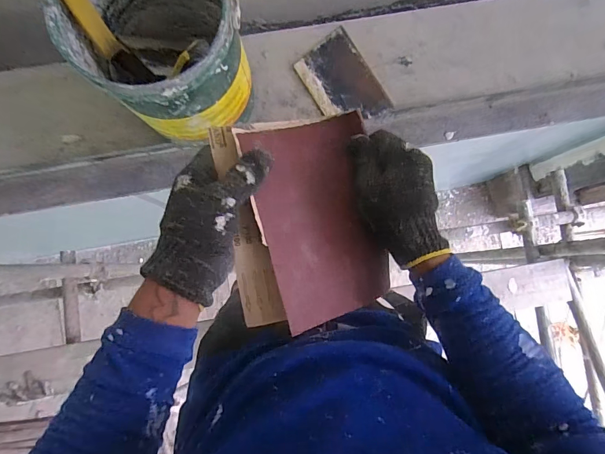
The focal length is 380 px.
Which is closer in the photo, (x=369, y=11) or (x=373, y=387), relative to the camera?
(x=373, y=387)

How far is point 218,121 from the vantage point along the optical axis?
0.494 m

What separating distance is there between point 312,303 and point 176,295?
13.1 cm

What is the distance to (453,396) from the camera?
34.5 cm

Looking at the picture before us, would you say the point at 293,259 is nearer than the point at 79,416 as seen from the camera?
No

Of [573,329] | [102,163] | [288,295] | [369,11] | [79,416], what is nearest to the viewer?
[79,416]

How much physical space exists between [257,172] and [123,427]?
0.224m

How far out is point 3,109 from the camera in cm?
57.7

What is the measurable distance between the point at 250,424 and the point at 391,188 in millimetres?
227

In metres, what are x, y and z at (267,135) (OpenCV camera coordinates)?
(-0.034, -0.091, 0.381)

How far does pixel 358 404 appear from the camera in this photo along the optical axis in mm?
302

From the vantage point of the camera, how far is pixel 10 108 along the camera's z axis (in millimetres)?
577

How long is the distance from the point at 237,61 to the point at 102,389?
35.5 cm

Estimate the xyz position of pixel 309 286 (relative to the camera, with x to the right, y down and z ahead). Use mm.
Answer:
(8, 59, 380)

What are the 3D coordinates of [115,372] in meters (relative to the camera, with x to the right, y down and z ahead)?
(-0.141, 0.110, 0.297)

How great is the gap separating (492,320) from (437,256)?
0.078 m

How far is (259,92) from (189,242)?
350 millimetres

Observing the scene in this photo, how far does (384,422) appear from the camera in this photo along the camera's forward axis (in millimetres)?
291

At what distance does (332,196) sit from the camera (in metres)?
0.401

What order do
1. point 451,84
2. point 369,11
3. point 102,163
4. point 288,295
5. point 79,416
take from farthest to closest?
point 102,163 → point 369,11 → point 451,84 → point 288,295 → point 79,416

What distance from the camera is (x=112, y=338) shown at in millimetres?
303

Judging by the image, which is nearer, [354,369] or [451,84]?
[354,369]

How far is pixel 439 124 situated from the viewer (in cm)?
82.4
